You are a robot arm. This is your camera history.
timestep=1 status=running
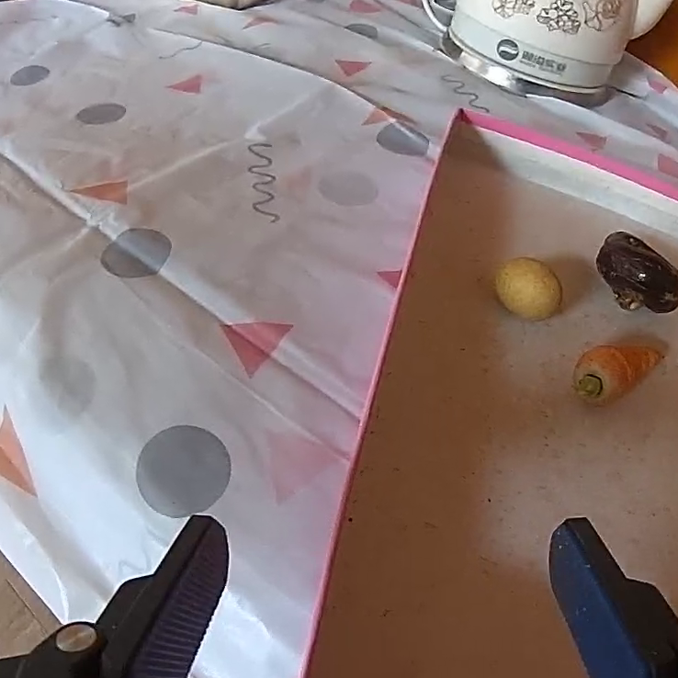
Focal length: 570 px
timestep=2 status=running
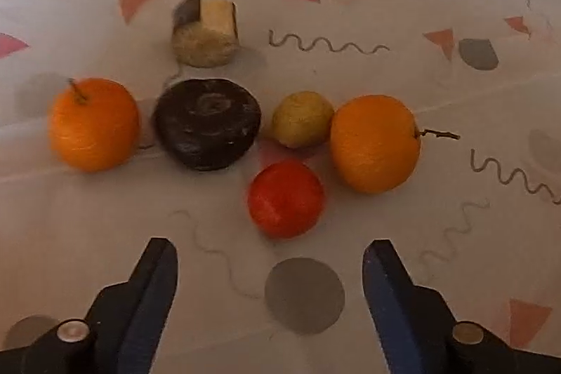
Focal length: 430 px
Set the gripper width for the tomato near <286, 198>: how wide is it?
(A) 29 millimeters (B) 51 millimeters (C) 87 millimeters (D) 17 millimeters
A
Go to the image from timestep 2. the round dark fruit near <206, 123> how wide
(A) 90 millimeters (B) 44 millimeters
B
